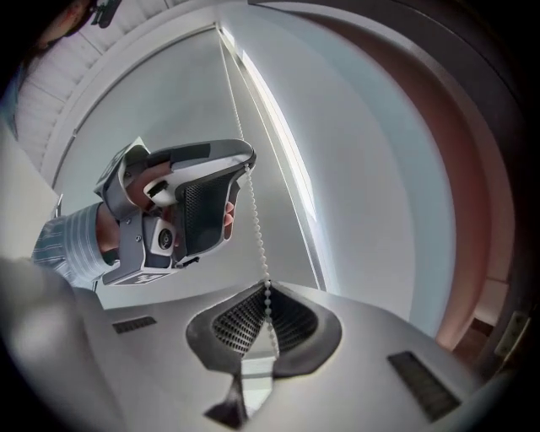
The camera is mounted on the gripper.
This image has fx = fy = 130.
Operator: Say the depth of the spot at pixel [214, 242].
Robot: Close to 0.123 metres.
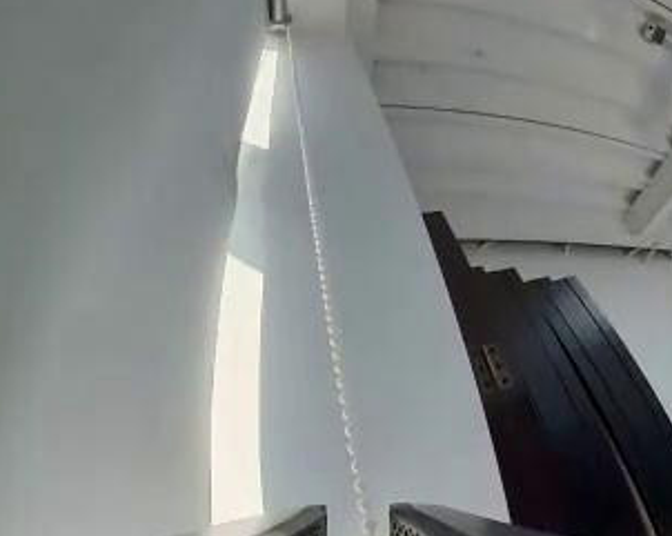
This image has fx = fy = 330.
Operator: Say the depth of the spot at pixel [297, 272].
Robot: Close to 0.318 metres.
